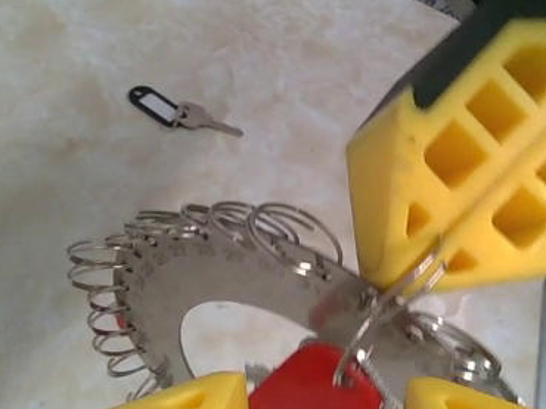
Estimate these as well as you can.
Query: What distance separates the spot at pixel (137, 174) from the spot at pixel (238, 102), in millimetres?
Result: 110 mm
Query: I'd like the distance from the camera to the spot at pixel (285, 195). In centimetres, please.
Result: 42.8 cm
